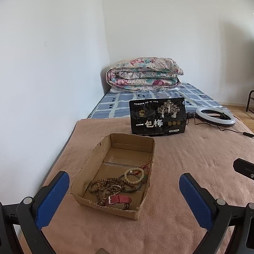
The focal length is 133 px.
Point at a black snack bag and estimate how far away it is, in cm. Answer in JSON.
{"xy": [158, 117], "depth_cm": 52.1}
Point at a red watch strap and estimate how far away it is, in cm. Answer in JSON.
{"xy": [120, 199], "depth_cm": 25.2}
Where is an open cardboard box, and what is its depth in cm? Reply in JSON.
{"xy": [145, 148], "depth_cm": 44.9}
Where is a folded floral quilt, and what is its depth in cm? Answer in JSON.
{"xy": [143, 74], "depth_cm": 113.6}
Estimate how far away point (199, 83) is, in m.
1.527
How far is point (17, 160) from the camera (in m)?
0.279
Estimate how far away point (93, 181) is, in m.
0.366
